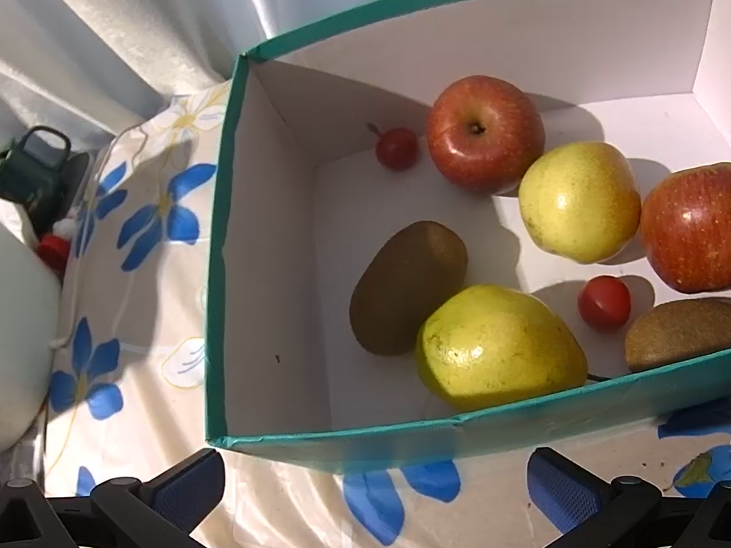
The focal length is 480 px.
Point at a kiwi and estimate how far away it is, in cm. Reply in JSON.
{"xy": [416, 271], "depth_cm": 21.8}
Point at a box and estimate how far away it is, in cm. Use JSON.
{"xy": [674, 65], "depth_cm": 22.4}
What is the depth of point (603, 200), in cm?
18.7
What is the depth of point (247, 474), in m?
0.25
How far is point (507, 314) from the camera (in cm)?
17.5
